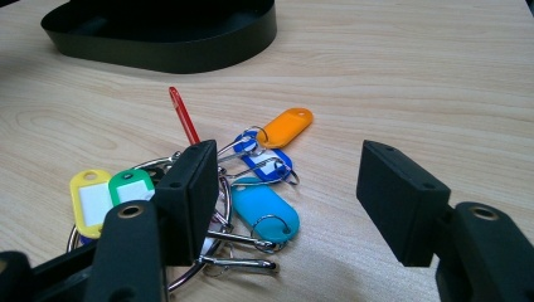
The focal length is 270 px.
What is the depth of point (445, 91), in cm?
19.7
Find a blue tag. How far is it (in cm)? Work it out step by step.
Position in the image: (270, 217)
Endpoints: (248, 227), (277, 195)
Apparent span = √((277 − 248)² + (227 − 195)²) = 43 px
Physical span ≈ 2.2 cm
Distance = focal length × physical span / apparent span = 270 × 2.2 / 43 = 13.8 cm
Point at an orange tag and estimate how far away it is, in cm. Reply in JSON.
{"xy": [291, 122], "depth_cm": 18.3}
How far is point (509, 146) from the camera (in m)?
0.157
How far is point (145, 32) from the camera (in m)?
0.334
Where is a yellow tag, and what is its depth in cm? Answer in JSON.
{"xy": [90, 191], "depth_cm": 14.9}
